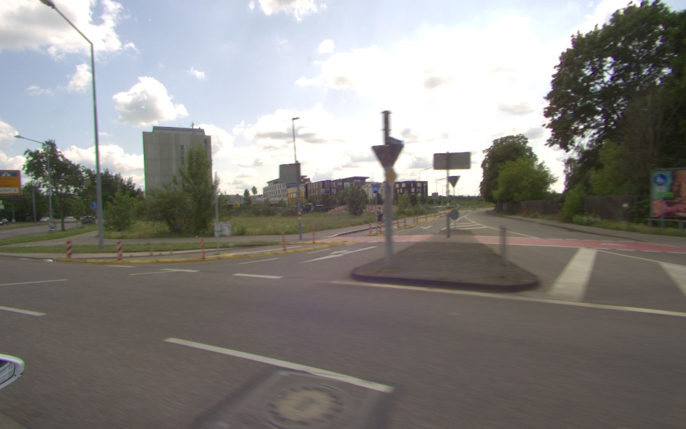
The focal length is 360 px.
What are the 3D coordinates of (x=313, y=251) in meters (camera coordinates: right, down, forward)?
(-1.18, 1.41, 14.10)

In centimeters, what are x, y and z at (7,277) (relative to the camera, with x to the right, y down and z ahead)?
(-884, 161, 937)

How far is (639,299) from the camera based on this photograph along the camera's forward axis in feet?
20.1

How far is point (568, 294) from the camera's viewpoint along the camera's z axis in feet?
21.4

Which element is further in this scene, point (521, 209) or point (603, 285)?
point (521, 209)

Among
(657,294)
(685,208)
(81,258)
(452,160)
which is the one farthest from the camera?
(685,208)

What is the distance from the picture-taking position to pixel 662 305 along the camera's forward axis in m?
5.66

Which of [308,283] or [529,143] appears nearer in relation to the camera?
[308,283]

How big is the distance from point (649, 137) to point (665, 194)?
3266 mm

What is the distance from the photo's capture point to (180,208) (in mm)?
25536

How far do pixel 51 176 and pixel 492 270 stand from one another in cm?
4795

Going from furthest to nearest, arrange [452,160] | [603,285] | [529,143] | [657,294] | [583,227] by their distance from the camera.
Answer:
[529,143] > [583,227] > [452,160] > [603,285] > [657,294]

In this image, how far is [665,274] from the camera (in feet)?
27.3

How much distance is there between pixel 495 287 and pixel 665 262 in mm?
7223

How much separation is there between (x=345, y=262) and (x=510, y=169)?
51.4m

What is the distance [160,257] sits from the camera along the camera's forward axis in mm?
13533

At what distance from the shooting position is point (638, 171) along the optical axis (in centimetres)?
2204

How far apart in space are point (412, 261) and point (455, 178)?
13.8 m

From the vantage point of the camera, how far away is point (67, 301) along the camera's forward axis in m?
6.42

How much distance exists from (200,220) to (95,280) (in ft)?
57.6

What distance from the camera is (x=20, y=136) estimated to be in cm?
3848

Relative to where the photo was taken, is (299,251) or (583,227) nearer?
(299,251)

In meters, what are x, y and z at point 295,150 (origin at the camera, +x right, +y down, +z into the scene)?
(-3.55, -4.57, 26.66)
